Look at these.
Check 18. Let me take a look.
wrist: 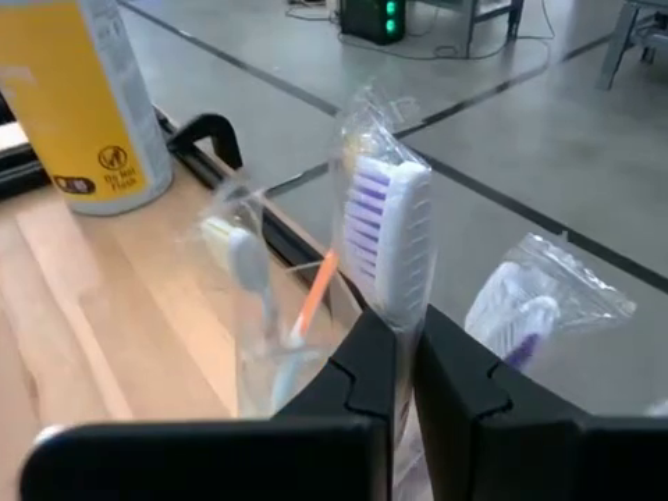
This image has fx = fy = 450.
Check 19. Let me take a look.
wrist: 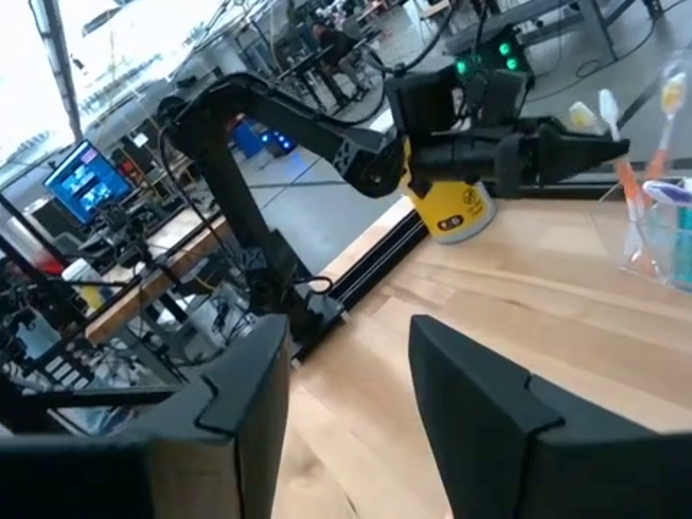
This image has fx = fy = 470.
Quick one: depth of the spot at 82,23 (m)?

The range from the camera to the spot at 82,23 is 4.34 m.

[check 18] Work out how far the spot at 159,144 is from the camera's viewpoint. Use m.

The estimated depth of the spot at 159,144 from the camera is 0.45 m.

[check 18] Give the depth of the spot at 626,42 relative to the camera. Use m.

From the lens, the spot at 626,42 is about 2.45 m away.

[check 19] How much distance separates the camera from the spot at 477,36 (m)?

Measured from the camera, the spot at 477,36 is 3.35 m away.

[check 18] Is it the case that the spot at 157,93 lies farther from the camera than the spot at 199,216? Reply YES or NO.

YES

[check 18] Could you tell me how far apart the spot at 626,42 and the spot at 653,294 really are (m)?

Going straight from the spot at 626,42 to the spot at 653,294 covers 1.80 m.

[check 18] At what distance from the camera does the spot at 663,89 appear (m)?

Along the camera's viewing axis, the spot at 663,89 is 2.47 m out.

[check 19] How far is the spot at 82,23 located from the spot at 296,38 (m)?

From the spot at 82,23 to the spot at 296,38 it is 2.18 m.

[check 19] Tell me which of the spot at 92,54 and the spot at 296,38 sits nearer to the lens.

Of the spot at 296,38 and the spot at 92,54, the one nearer the lens is the spot at 92,54.

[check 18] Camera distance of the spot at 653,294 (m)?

The distance from the camera to the spot at 653,294 is 1.41 m.

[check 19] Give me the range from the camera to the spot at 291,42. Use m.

Looking through the camera, the spot at 291,42 is about 5.17 m away.

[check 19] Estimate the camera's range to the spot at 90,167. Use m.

Along the camera's viewing axis, the spot at 90,167 is 2.99 m out.

